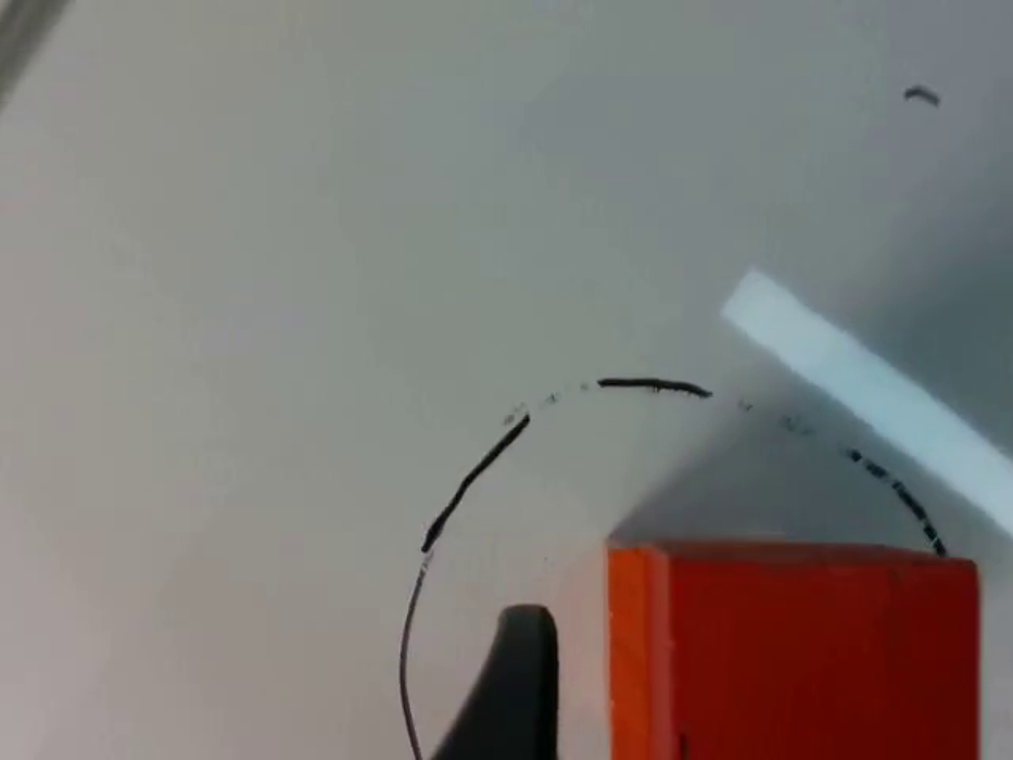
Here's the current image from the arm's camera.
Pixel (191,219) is 0.0 cm above the table.
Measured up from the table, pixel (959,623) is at 9.7 cm.
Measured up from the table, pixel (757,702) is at 9.6 cm.
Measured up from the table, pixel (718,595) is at 9.8 cm.
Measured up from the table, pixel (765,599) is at 9.7 cm.
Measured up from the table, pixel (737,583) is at 9.8 cm.
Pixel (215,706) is 0.0 cm above the table.
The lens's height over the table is 26.1 cm.
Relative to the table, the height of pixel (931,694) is 9.6 cm.
